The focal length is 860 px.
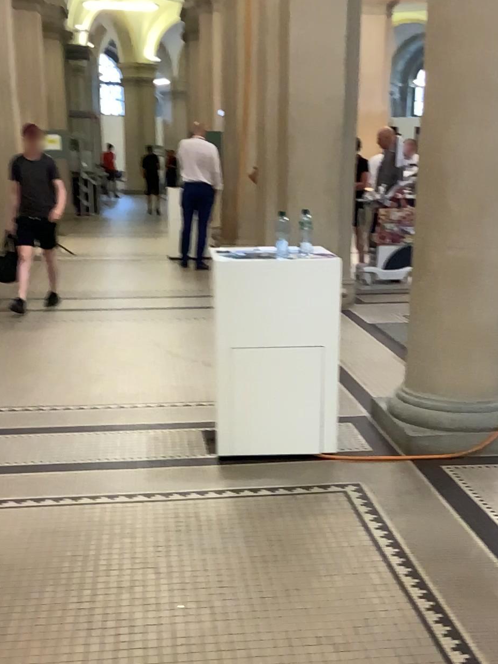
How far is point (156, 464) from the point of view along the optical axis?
4046 mm

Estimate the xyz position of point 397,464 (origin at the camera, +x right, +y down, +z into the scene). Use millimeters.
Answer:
(719, 642, 4134)

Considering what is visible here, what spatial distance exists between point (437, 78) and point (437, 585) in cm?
235

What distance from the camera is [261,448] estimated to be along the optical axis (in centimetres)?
416

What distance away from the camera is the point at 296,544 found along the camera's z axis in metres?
3.26

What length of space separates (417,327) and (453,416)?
1.59 feet

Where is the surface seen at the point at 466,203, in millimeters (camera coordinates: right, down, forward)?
(1033, -610, 4149)

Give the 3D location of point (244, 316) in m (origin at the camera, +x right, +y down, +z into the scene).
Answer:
(-0.02, -0.07, 4.05)

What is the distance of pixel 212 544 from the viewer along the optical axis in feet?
10.7

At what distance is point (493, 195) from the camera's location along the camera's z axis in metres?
4.12

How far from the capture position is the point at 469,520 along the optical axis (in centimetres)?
348

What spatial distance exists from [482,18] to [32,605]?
316 cm

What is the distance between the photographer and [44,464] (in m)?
4.02

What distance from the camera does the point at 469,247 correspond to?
4.19 meters

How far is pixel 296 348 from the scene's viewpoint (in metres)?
4.10
